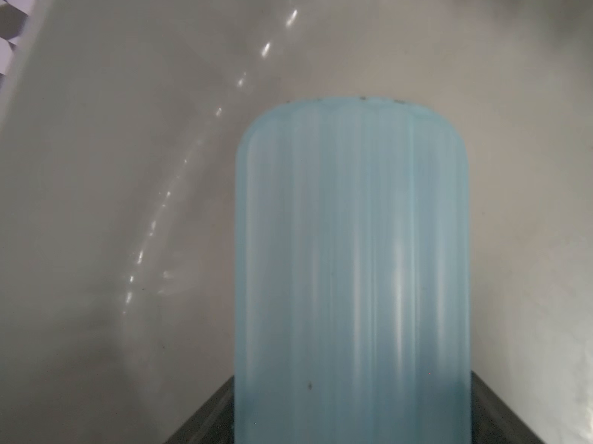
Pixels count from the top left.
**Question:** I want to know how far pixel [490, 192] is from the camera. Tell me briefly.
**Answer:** Approximately 83mm.

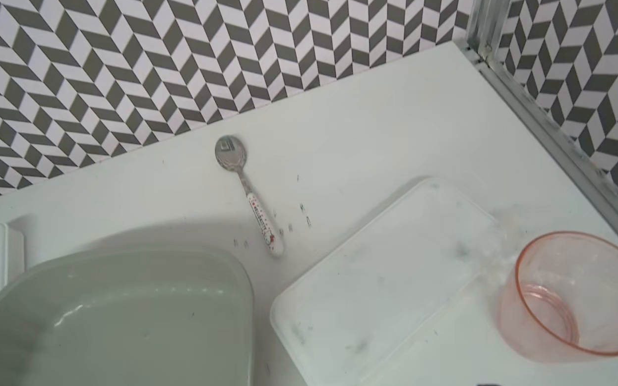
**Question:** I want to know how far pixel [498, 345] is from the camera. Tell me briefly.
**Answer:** Approximately 276mm.

